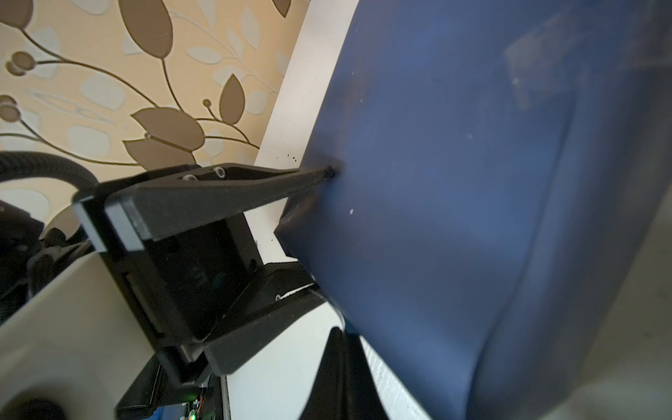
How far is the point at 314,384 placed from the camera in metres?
0.070

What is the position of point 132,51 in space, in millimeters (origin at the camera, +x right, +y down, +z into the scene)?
(-431, -292, 479)

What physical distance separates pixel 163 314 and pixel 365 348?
11.8cm

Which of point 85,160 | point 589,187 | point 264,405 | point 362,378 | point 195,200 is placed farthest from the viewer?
point 85,160

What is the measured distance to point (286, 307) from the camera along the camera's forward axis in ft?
0.368

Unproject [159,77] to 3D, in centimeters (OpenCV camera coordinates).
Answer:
(-40.0, -25.9, 50.9)

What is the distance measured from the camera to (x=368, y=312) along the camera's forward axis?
0.072m

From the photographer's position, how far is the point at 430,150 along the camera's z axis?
70 millimetres

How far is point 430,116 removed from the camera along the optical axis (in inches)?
2.91

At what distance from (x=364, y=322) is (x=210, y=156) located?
64.4cm

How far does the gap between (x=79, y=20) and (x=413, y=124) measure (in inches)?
27.14

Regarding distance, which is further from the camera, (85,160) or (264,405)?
(85,160)

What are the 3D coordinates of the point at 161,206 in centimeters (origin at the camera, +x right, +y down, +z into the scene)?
(-7.2, 0.1, 9.2)

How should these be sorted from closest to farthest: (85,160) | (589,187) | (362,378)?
(589,187)
(362,378)
(85,160)

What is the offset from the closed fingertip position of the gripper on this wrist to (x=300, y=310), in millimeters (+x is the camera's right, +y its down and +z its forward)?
(-20, -2, 20)

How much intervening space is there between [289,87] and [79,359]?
51.2 centimetres

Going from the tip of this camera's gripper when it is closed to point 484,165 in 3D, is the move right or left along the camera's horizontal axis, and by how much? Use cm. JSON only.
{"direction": "right", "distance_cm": 3.4}

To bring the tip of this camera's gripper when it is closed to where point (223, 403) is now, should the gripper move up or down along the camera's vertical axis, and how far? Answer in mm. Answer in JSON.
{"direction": "down", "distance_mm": 212}

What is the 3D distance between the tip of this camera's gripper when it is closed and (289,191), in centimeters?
6.2

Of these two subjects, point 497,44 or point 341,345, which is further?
point 341,345

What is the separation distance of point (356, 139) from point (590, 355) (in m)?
0.115

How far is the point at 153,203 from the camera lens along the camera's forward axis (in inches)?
3.59

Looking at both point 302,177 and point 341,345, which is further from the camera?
point 302,177

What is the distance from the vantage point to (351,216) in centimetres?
9.4

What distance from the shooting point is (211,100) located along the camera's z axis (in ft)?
1.860

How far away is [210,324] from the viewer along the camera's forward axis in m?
0.117

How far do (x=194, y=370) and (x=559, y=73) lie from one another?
17.4cm
